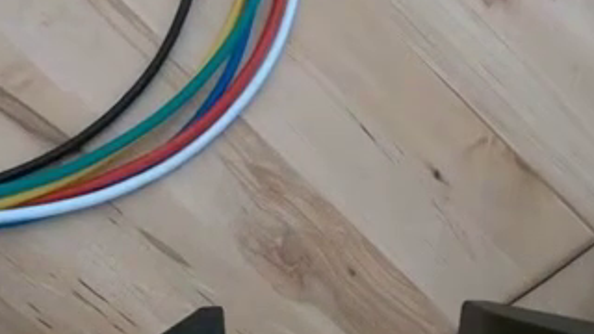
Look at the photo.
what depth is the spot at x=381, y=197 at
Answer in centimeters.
Roughly 27.4 centimeters
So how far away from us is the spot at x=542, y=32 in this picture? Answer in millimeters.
Roughly 327 millimeters
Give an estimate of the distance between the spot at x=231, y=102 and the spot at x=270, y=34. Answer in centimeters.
Roughly 3.8 centimeters
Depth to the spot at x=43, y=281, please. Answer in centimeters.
Roughly 22.2 centimeters
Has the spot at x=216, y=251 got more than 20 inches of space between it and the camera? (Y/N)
N
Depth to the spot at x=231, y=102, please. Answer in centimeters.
Roughly 25.9 centimeters
